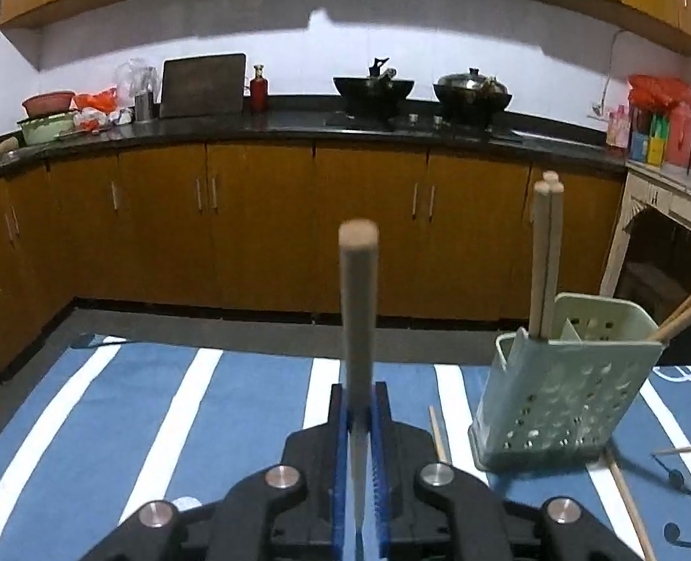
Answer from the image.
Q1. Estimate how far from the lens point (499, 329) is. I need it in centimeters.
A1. Depth: 165.7 centimeters.

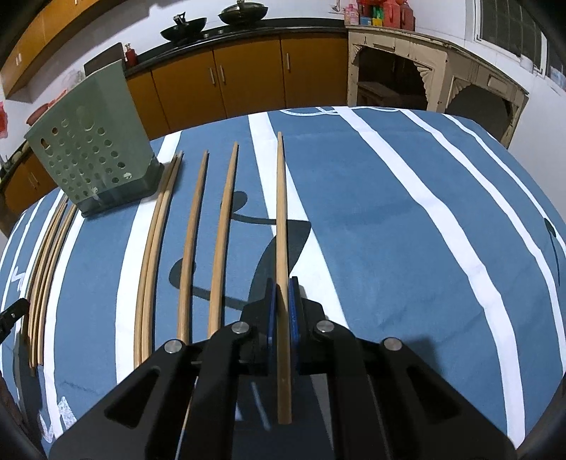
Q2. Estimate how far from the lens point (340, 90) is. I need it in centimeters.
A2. Depth: 118.9 centimeters.

